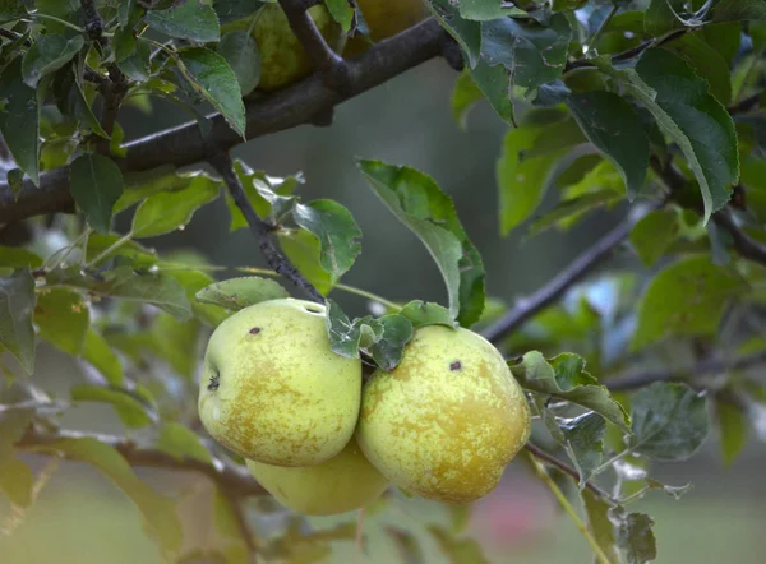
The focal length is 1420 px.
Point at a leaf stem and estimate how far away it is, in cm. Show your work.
Position in the image: (110, 249)
Edges: (86, 267), (132, 232)
Apparent size = sqrt((132 - 86)^2 + (267 - 232)^2) = 58 px
Real size ≈ 3.0 cm
Depth = focal length * real size / apparent size = 1420 * 3.0 / 58 = 73.4 cm
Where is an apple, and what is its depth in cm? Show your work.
Position in the image: (444, 416)
Edges: (416, 493), (475, 333)
Apparent size = sqrt((475 - 416)^2 + (493 - 333)^2) = 171 px
Real size ≈ 7.1 cm
Depth = focal length * real size / apparent size = 1420 * 7.1 / 171 = 59.0 cm
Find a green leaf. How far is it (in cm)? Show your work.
Position in the image: (690, 121)
Edges: (649, 50), (729, 197)
Apparent size = sqrt((729 - 649)^2 + (197 - 50)^2) = 167 px
Real size ≈ 7.5 cm
Depth = focal length * real size / apparent size = 1420 * 7.5 / 167 = 63.8 cm
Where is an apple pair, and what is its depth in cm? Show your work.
Position in the image: (355, 421)
Edges: (202, 388), (526, 437)
Apparent size = sqrt((526 - 202)^2 + (437 - 388)^2) = 328 px
Real size ≈ 13.7 cm
Depth = focal length * real size / apparent size = 1420 * 13.7 / 328 = 59.3 cm
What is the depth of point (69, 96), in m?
0.624
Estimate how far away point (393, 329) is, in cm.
61.4
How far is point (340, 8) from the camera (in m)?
0.641
